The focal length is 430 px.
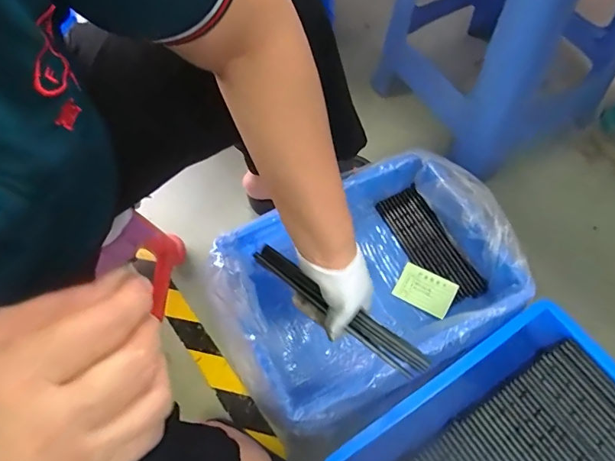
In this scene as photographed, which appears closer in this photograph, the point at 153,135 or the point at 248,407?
the point at 153,135

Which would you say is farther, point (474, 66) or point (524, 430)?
point (474, 66)

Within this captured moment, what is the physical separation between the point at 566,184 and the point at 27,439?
0.897 meters

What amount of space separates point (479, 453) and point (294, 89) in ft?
1.695

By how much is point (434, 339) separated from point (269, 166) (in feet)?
1.239

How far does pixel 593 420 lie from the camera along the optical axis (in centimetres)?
56.7

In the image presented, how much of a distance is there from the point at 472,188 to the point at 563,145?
288 millimetres

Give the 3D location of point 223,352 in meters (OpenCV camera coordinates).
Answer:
(-0.138, 0.201, 0.716)

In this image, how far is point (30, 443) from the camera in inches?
6.93

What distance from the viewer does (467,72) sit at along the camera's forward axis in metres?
1.079

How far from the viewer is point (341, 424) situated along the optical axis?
617mm

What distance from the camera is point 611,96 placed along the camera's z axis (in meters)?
0.999

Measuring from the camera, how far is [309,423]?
0.617m

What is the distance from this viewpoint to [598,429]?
56.2 centimetres

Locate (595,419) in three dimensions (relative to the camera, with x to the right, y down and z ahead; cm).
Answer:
(37.4, 24.5, 56.7)

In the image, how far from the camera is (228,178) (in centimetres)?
94.5

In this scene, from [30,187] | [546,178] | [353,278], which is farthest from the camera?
[546,178]

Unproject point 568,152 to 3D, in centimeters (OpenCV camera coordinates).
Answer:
(51.1, -15.3, 85.3)

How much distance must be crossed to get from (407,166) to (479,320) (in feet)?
0.986

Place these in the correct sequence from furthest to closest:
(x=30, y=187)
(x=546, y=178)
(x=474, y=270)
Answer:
(x=546, y=178)
(x=474, y=270)
(x=30, y=187)

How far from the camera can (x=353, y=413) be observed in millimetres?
617

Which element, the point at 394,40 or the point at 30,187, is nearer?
the point at 30,187

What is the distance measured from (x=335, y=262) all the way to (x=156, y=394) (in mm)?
236
